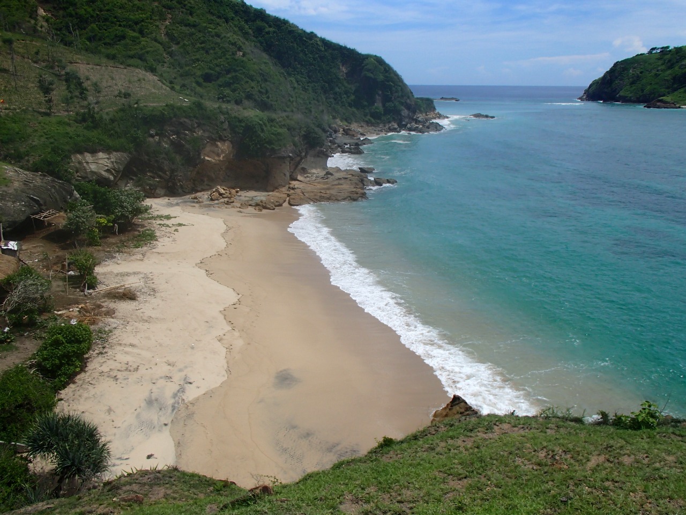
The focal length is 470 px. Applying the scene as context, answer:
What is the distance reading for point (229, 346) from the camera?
58.7 feet

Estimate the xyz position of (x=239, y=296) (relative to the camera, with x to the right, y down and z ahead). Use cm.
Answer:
(-484, 181, 2214)

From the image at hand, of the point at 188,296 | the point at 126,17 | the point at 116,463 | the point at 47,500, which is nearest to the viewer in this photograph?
the point at 47,500

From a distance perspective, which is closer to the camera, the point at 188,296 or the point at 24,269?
the point at 24,269

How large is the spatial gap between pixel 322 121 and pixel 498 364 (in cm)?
6227

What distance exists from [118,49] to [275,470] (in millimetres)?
53126

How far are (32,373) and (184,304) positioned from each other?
23.3 feet

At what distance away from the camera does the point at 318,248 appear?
98.1ft

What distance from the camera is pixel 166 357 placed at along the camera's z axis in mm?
16609

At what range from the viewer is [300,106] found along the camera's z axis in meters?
68.3

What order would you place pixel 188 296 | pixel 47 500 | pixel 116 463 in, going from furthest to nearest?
pixel 188 296, pixel 116 463, pixel 47 500

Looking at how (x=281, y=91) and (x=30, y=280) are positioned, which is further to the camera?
(x=281, y=91)

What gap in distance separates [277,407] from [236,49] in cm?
5966

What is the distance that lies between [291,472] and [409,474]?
3729 mm

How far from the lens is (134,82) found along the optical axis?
147 ft

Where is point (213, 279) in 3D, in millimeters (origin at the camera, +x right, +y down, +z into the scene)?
(-6499, 1085, 23719)

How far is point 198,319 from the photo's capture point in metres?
19.4

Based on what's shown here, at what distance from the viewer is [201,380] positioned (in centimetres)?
1574

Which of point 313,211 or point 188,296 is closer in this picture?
point 188,296

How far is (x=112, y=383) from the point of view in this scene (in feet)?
48.4

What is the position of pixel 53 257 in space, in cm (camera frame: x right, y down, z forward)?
(-1401, -1, 2294)

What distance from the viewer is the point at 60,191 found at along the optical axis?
26859mm

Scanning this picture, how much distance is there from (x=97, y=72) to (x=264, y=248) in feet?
95.0
